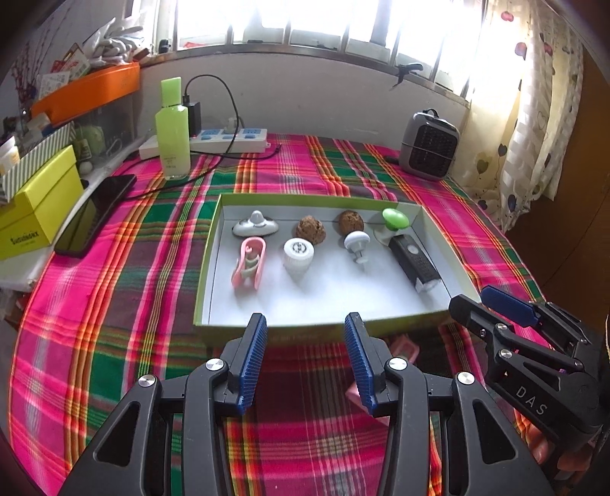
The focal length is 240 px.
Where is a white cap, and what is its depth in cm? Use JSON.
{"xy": [297, 257], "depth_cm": 20.0}
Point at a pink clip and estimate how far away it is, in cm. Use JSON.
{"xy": [252, 247], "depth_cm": 20.9}
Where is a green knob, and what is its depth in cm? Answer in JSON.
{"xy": [395, 219], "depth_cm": 24.0}
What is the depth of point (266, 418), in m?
0.13
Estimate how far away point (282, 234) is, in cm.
24.4
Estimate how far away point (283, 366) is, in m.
0.15
